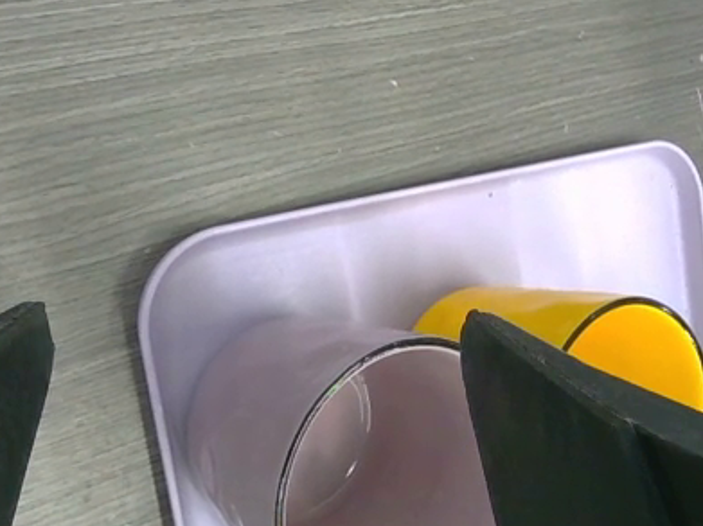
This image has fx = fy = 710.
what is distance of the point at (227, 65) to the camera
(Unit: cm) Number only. 26.3
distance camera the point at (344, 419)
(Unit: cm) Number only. 28.2
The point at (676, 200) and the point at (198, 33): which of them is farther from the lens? point at (676, 200)
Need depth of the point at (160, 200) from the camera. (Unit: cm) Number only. 25.1
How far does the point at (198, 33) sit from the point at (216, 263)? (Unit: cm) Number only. 8.6
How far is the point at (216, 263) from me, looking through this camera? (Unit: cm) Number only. 26.0
